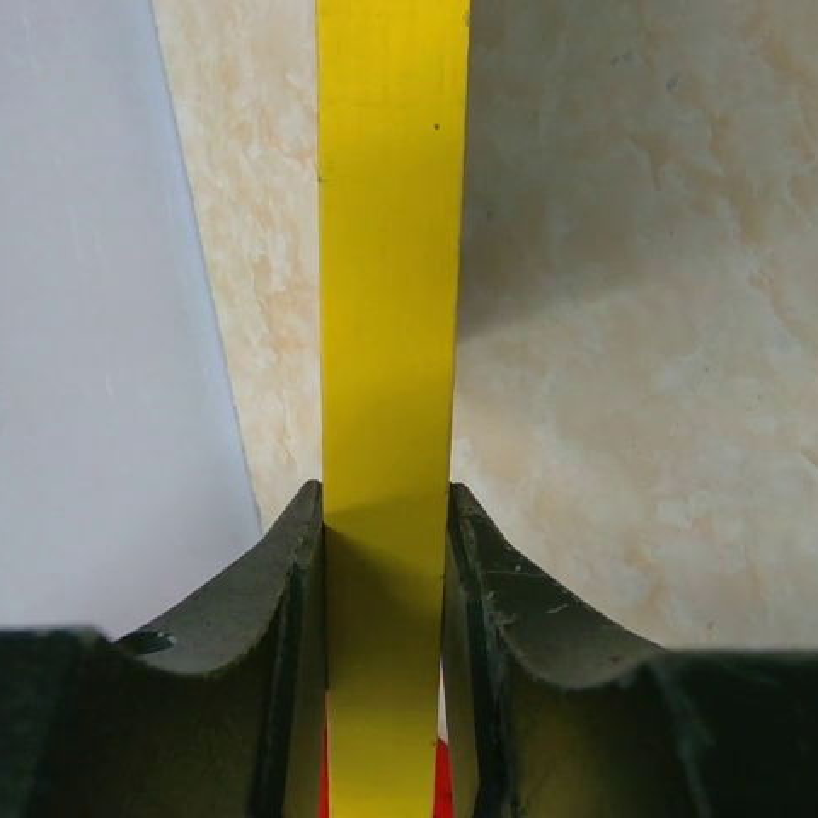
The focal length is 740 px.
<question>If the end effector travels 1 cm straight along where it's pointed, does it stop short of the yellow bar near (391, 41)? Answer yes or no.</question>
<answer>yes</answer>
